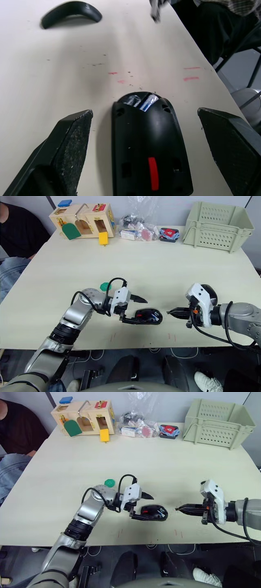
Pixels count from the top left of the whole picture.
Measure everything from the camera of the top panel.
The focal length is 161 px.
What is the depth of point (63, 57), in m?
0.23
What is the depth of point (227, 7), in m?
0.81
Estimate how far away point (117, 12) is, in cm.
32.7
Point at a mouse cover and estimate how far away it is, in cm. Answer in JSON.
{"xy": [71, 12], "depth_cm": 29.0}
